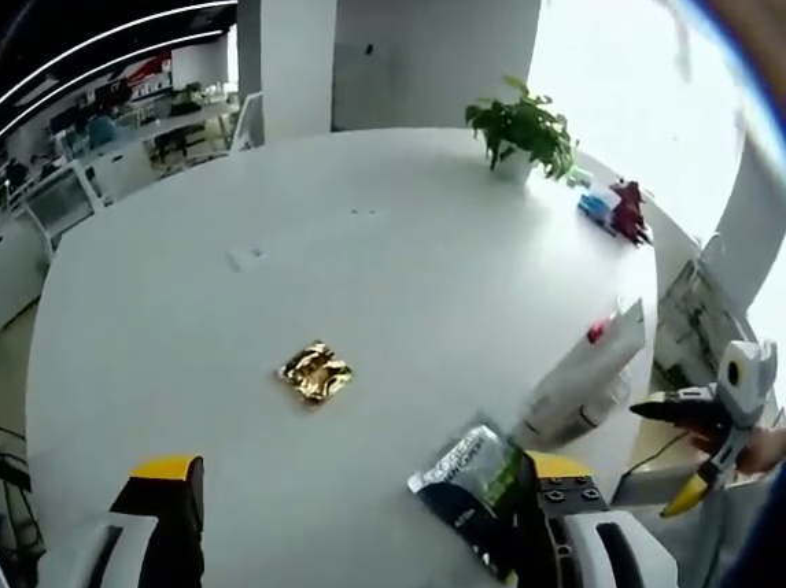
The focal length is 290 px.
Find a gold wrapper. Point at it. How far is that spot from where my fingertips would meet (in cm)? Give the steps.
Where the fingertips would meet: at (347, 438), depth ≈ 12.4 cm
Gold wrapper: at (316, 372), depth ≈ 30.3 cm
Forward = object depth − fingertip depth = 30.3 − 12.4 = 17.9 cm
Right of the fingertips ≈ -3.7 cm
Down from the fingertips ≈ -0.2 cm
Distance = √(forward² + right² + down²) = √(17.9² + (-3.7)² + (-0.2)²) = 18.3 cm
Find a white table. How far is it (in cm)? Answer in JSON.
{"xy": [361, 259], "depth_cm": 42.4}
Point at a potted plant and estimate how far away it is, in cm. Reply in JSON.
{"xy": [526, 129], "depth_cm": 58.6}
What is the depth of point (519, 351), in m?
0.332
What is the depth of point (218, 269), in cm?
40.3
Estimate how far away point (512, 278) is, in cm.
42.1
